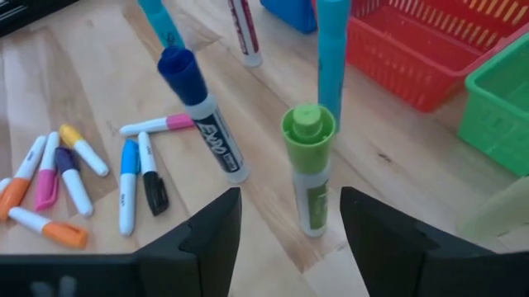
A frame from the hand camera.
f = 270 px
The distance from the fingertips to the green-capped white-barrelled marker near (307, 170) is 0.014 meters.
